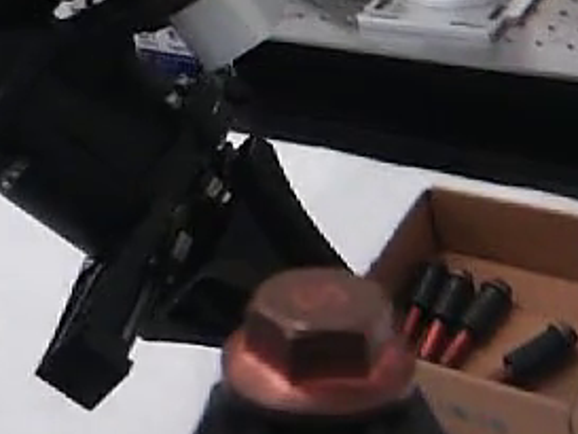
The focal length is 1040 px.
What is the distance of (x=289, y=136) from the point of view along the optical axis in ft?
2.83

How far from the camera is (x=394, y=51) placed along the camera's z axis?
80.9 cm

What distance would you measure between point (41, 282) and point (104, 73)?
17.39 inches

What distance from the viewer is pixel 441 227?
0.67m

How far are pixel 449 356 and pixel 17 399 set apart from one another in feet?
0.89

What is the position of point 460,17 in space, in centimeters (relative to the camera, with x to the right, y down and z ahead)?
(13.7, -15.9, 81.0)

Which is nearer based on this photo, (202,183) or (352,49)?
(202,183)

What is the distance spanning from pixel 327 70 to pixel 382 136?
0.244 ft

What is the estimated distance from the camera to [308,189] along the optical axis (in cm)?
76.8

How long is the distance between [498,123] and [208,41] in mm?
485

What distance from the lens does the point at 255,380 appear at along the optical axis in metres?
0.10

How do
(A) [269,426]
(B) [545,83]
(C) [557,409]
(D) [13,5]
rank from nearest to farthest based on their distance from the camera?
(A) [269,426] < (D) [13,5] < (C) [557,409] < (B) [545,83]

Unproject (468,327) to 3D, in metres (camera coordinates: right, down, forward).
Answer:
(0.105, 0.064, 0.609)

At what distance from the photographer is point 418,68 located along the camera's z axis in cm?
79.9

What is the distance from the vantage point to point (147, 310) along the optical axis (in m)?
0.33

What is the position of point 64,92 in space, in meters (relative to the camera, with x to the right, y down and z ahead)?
(-0.072, -0.040, 0.331)

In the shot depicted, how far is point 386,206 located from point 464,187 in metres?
0.06

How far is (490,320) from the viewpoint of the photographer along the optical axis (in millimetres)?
612

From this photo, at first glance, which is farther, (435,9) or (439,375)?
(435,9)

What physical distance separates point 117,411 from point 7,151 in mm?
334

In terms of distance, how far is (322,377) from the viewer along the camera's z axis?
0.319ft

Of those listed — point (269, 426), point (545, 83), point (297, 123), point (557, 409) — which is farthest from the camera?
point (297, 123)

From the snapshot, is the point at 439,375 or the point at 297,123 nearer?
the point at 439,375
